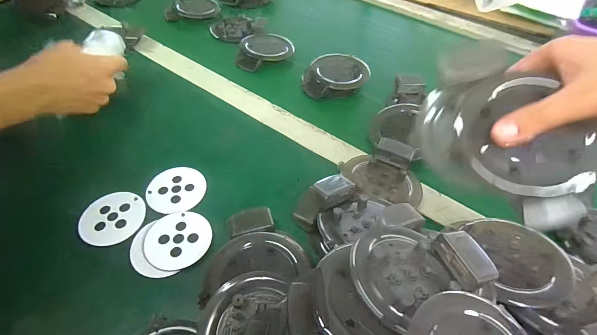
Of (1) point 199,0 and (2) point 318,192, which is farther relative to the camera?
(1) point 199,0

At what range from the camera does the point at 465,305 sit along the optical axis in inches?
8.31

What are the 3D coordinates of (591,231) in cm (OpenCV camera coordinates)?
(31.2, 6.8, 34.0)

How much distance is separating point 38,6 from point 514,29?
0.875m

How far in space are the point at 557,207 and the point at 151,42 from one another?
582 mm

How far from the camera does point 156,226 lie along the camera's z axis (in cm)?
31.7

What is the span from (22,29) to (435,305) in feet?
2.523

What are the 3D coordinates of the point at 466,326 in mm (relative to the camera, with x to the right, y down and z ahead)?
(106, 100, 202)

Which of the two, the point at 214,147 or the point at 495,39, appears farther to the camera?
the point at 495,39

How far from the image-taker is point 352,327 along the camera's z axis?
0.210 m

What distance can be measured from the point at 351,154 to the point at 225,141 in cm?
15.6

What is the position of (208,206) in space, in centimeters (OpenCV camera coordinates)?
(-9.5, 4.1, 34.1)

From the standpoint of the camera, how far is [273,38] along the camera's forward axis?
0.548 meters

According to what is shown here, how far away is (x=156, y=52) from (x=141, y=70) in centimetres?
4.6

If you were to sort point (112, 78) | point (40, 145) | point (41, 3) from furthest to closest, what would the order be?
point (41, 3) → point (112, 78) → point (40, 145)

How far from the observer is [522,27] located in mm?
599

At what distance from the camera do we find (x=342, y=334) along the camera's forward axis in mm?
207

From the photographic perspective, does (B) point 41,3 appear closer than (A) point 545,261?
No

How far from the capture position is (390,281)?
0.225 m

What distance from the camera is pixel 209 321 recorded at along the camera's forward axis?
238 millimetres

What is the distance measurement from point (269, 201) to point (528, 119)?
243mm

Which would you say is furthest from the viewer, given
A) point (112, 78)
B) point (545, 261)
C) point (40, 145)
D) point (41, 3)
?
point (41, 3)

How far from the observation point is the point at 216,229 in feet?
1.059
